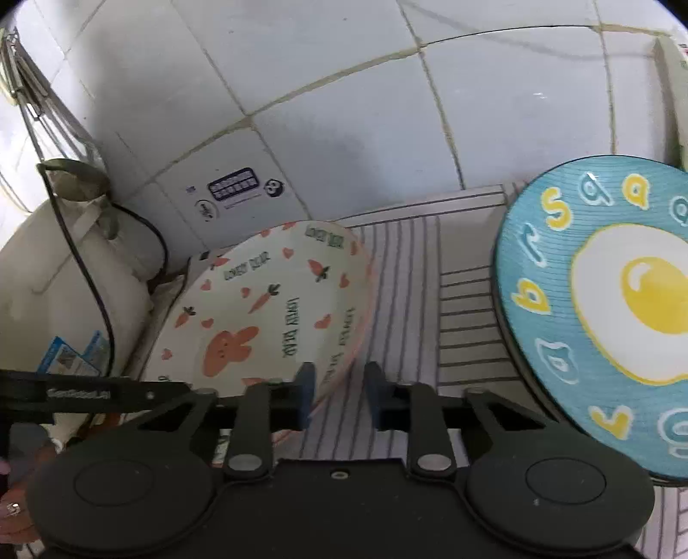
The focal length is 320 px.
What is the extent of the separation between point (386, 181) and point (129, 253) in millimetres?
344

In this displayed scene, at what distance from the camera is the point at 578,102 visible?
0.171m

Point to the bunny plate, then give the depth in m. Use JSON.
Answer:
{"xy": [267, 301], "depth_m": 0.270}

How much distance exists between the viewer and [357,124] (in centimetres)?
24.3

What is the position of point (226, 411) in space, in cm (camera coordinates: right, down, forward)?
(-3.2, 3.2, 8.5)

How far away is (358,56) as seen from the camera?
19.6 centimetres

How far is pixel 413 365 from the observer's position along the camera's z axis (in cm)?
17.8

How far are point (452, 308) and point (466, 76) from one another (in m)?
0.180

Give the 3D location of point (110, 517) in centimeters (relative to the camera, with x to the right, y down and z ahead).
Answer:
(-3.8, 3.7, 3.4)

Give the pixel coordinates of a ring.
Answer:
[13,511]

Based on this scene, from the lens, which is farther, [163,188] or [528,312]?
[163,188]

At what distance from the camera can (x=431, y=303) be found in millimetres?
200

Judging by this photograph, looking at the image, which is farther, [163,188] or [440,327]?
[163,188]

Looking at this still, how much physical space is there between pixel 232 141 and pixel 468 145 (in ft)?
0.712

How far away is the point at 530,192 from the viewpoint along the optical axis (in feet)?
0.533

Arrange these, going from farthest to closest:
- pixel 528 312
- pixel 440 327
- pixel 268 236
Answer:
1. pixel 268 236
2. pixel 440 327
3. pixel 528 312

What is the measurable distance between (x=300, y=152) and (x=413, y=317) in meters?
0.183

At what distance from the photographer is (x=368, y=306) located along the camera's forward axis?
0.613ft

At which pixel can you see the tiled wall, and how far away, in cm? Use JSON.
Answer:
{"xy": [344, 107], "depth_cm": 23.2}

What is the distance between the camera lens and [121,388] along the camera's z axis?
6.00 inches
